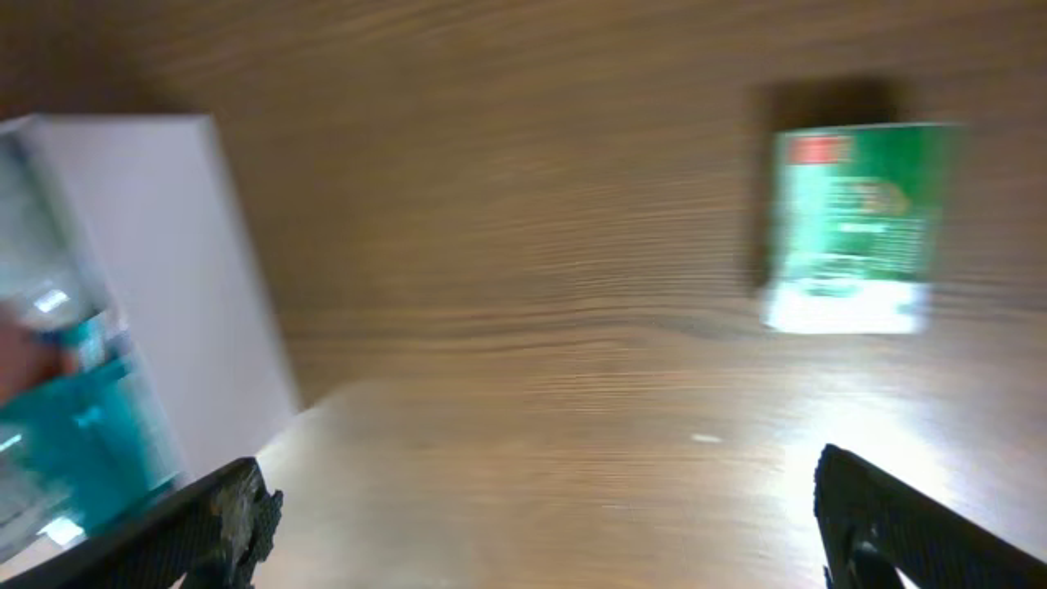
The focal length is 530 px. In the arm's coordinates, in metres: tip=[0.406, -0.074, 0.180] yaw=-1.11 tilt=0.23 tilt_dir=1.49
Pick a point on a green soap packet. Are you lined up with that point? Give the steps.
Green soap packet: pixel (859, 172)
Where the gripper would land: (594, 249)
Gap right in the picture ≈ 0.105 m
Gap up in the picture ≈ 0.044 m
Picture right, in the arm's axes = (cos(yaw), sin(yaw)) = (cos(-1.11), sin(-1.11)) = (0.445, -0.896)
Picture up, in the arm's axes = (-sin(yaw), cos(yaw)) = (0.896, 0.445)
Move = gap right × picture right + gap up × picture up = 0.105 × (0.445, -0.896) + 0.044 × (0.896, 0.445) = (0.086, -0.074) m
Goal = tip + move = (0.406, -0.074) + (0.086, -0.074) = (0.492, -0.148) m
Length of the move = √(0.086² + (-0.074)²) = 0.113 m
Lined up (within 0.02 m)? 0.113 ≥ 0.02, so no
